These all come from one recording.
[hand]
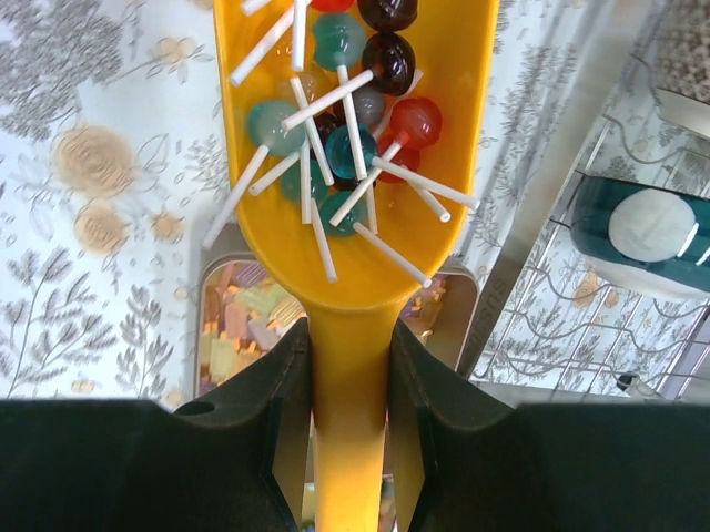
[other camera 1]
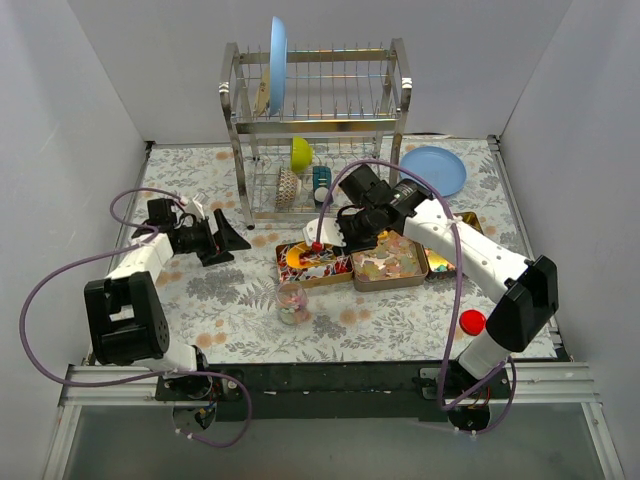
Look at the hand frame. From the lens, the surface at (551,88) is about 31.6cm away.
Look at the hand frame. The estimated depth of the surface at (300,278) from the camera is 10.9cm.
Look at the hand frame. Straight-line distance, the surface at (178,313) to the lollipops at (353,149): 23.8cm.
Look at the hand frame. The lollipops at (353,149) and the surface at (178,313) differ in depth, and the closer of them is the lollipops at (353,149).
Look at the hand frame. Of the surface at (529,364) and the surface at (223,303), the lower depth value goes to the surface at (223,303).
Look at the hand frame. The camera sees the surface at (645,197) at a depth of 24.6cm.
